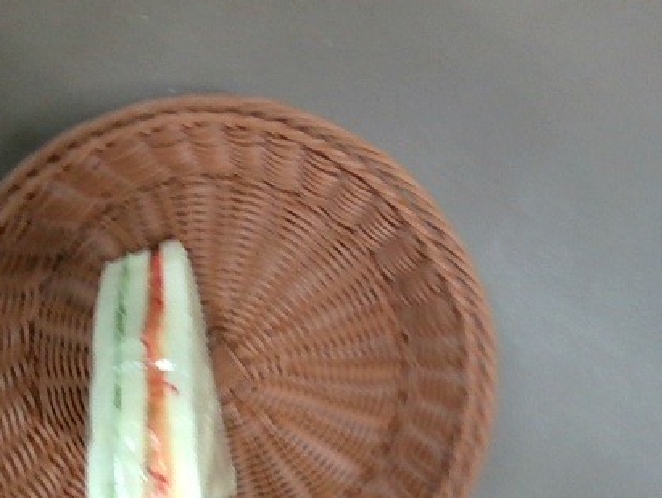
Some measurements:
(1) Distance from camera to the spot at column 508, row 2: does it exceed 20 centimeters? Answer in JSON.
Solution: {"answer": true}
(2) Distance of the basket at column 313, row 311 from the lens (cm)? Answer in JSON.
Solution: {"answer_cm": 35.1}
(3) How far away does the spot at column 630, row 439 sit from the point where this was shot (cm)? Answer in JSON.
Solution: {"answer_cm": 39.0}
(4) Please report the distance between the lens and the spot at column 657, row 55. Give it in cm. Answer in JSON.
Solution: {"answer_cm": 37.5}
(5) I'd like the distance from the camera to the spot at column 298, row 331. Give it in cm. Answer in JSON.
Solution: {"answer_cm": 35.0}
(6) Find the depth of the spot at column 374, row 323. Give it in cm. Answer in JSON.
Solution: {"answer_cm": 35.6}
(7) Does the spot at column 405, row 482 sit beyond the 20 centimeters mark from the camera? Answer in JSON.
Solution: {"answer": true}
